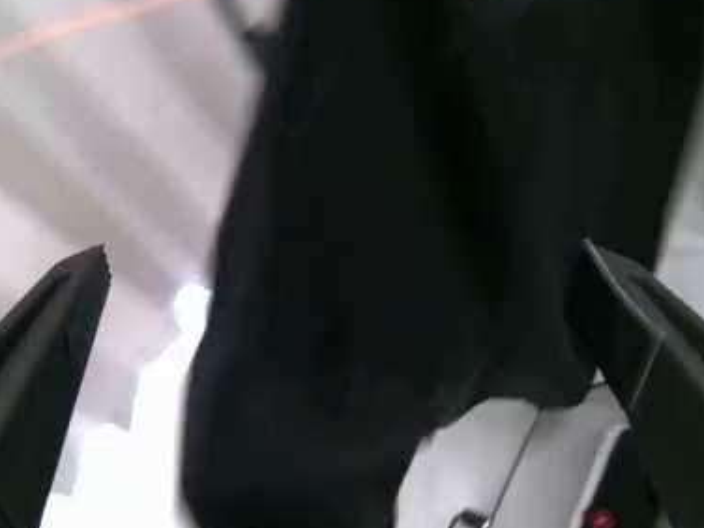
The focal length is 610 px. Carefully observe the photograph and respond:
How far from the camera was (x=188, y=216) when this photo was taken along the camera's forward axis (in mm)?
1349

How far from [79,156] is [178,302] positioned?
0.43 m

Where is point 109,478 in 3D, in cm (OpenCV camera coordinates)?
(-51.6, 45.7, 123.3)

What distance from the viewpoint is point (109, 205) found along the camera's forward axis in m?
1.18

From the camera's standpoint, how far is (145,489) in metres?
1.21

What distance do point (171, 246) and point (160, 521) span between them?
579mm

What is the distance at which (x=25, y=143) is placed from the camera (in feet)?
3.26

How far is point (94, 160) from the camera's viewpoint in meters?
1.12

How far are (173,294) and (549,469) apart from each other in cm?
88.7

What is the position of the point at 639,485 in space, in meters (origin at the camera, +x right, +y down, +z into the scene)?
(0.377, 0.294, 0.835)

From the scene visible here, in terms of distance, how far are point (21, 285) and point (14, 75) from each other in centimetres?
37.2

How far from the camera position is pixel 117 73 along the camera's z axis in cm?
109.8

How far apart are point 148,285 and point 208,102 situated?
42.3cm

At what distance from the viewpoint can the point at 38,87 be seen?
0.98 metres

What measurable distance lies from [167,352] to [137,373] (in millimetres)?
81

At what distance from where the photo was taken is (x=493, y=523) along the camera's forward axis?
2.774 ft

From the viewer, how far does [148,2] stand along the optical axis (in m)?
1.10

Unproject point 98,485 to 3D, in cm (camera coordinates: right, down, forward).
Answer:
(-54.2, 47.4, 123.4)
